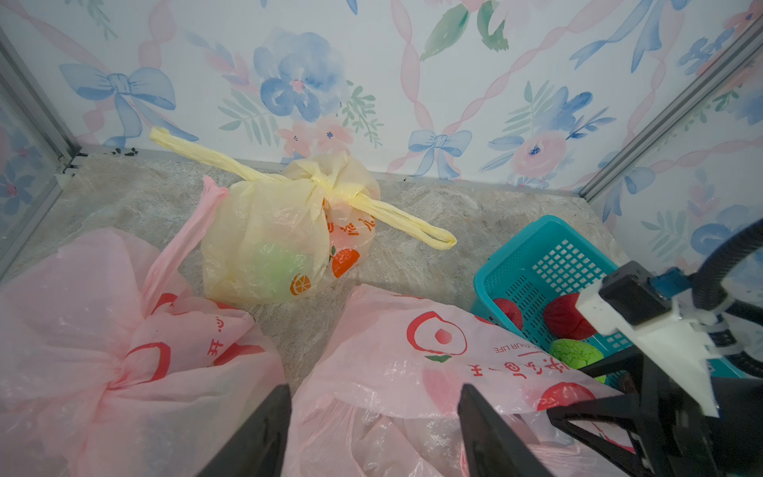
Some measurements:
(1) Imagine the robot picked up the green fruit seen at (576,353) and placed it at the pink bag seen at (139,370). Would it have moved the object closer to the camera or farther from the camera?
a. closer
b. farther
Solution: a
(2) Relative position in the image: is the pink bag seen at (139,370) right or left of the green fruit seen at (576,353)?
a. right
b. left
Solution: b
